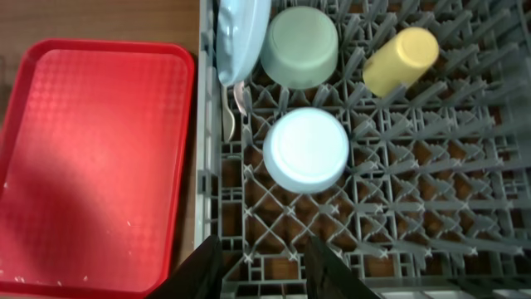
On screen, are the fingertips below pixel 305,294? No.
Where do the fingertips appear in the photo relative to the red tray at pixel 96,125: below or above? The fingertips appear below the red tray at pixel 96,125 in the photo.
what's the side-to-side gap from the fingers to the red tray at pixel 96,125 27.8 cm left.
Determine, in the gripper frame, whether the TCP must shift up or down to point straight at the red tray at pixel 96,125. Move the gripper down.
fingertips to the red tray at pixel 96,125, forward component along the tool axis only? It's 34.5 cm.
